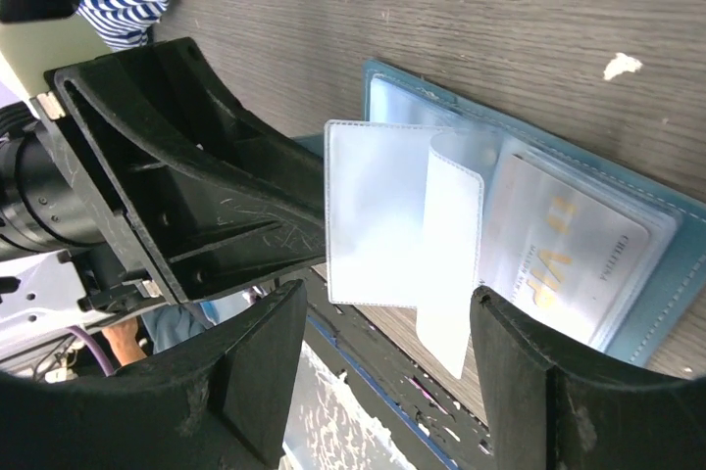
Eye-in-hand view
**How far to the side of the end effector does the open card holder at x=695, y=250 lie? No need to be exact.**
Right: 9 centimetres.

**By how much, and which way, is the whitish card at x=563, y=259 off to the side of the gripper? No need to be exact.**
Right: 6 centimetres.

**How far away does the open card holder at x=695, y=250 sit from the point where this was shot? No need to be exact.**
About 12 centimetres.

